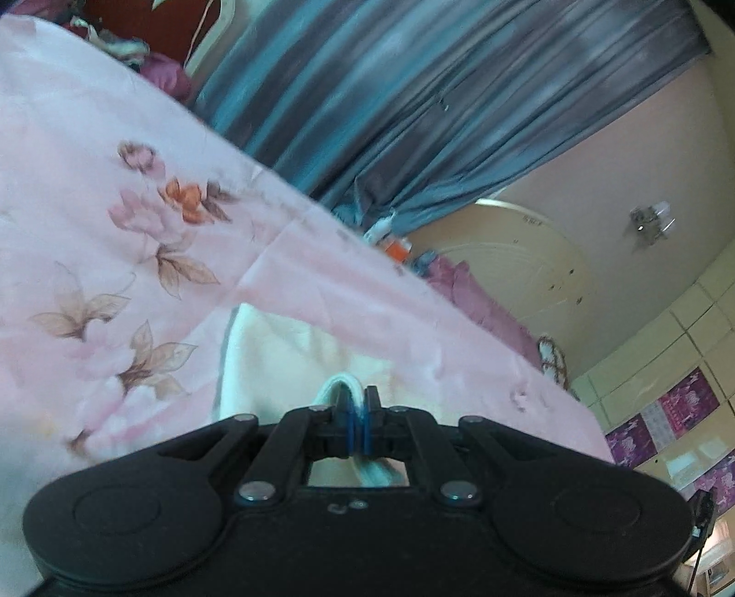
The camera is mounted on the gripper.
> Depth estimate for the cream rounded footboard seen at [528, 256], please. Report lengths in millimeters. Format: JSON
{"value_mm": 1690}
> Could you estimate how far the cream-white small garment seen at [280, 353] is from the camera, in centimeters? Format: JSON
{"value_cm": 23.1}
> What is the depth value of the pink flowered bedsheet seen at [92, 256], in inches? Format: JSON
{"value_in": 6.3}
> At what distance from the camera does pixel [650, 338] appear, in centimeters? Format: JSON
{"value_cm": 203.3}
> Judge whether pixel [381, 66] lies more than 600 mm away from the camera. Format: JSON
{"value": true}
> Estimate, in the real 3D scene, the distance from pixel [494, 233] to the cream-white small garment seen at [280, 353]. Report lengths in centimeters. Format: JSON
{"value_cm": 161.1}
